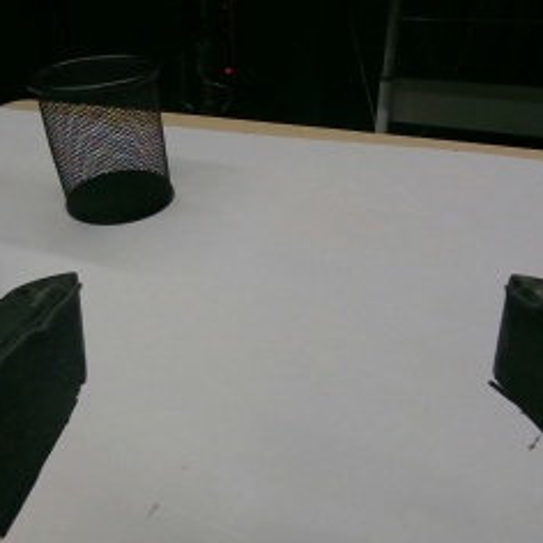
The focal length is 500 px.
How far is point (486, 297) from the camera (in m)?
0.275
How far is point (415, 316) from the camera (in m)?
0.265
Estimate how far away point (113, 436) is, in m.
0.209
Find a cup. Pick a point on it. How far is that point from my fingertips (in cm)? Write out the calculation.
Where the fingertips would meet: at (284, 295), depth ~ 11.2 cm
Cup: at (95, 90), depth ~ 30.5 cm
Ahead = object depth - fingertip depth = 30.5 - 11.2 = 19.3 cm
Right of the fingertips ~ -10.0 cm
Down from the fingertips ~ -11.4 cm
Straight-line distance = sqrt(ahead**2 + right**2 + down**2) = sqrt(19.3**2 + (-10.0)**2 + (-11.4)**2) = 24.5 cm
